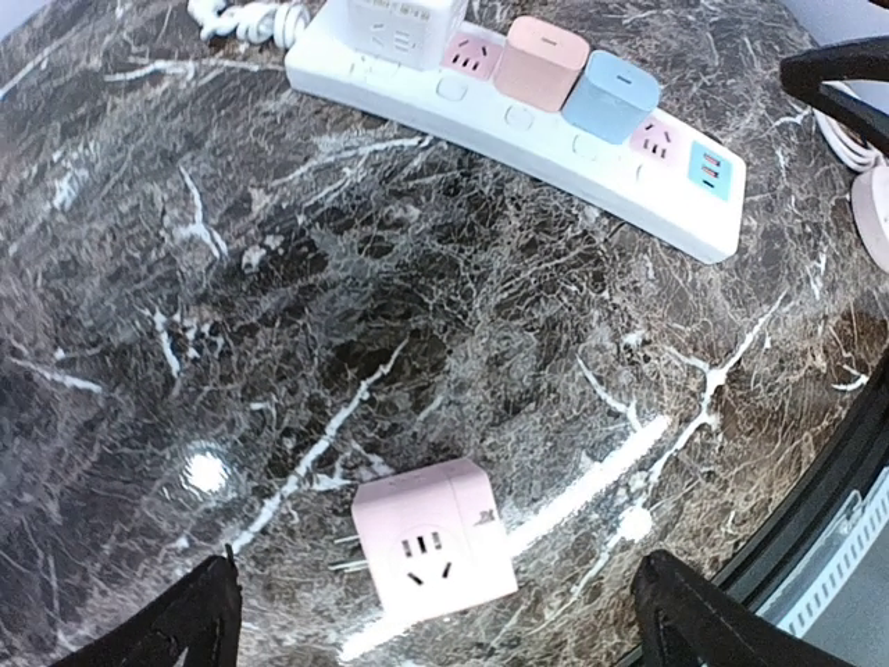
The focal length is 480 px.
Prompt: Which direction should the pink plug at (x=431, y=528) be nudged, left or right, to bring it sideways toward the pale blue plug at (x=616, y=93) in the picture?
Response: right

Prompt: If you kept only the pixel columns with index below width / 2, would the white power strip still be visible?
Response: no

Prompt: If things can only be pushed leftward in the camera's view, which of the pale blue plug at (x=616, y=93) or the pink plug at (x=431, y=528) should be pushed to widen the gap between them?
Response: the pink plug

Prompt: If this photo were rotated 180 degrees, which would then sit nearer the bottom edge, the pink plug at (x=431, y=528) or the pink charger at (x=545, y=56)?
Response: the pink charger

Prompt: If a waterline drawn on the image rose steadily from its bottom edge, which of the pink plug at (x=431, y=528) or the pale blue plug at (x=616, y=93) would it reach last?
Response: the pale blue plug

